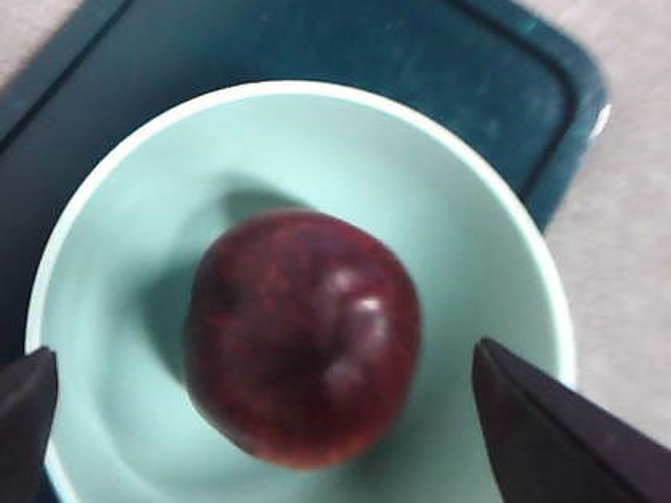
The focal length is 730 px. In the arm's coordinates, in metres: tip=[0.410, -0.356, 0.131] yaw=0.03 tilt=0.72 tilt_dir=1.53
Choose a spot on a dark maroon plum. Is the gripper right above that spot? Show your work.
Dark maroon plum: pixel (303, 337)
Where the gripper would land: (263, 386)
Error right in the image ≈ 0.008 m
Error up in the image ≈ 0.010 m
Image right, in the arm's axes = (cos(yaw), sin(yaw)) = (cos(0.03), sin(0.03)) = (1.000, 0.030)
Image up, in the arm's axes = (-sin(yaw), cos(yaw)) = (-0.030, 1.000)
Move = error right · image right + error up · image up = 0.008 · (1.000, 0.030) + 0.010 · (-0.030, 1.000) = (0.008, 0.010) m
New position = tip + move = (0.410, -0.356) + (0.008, 0.010) = (0.418, -0.346) m
Distance to move = √(0.008² + 0.010²) = 0.013 m
Lined up (within 0.02 m)? 0.013 < 0.02, so yes
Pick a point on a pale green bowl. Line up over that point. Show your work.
Pale green bowl: pixel (144, 204)
Where the gripper would land: (263, 386)
Error right in the image ≈ -0.031 m
Error up in the image ≈ 0.048 m
Image right, in the arm's axes = (cos(yaw), sin(yaw)) = (cos(0.03), sin(0.03)) = (1.000, 0.030)
Image up, in the arm's axes = (-sin(yaw), cos(yaw)) = (-0.030, 1.000)
Move = error right · image right + error up · image up = -0.031 · (1.000, 0.030) + 0.048 · (-0.030, 1.000) = (-0.032, 0.047) m
New position = tip + move = (0.410, -0.356) + (-0.032, 0.047) = (0.378, -0.309) m
Distance to move = √((-0.032)² + 0.047²) = 0.057 m
Lined up to begin with (within 0.02 m)? 0.057 ≥ 0.02, so no
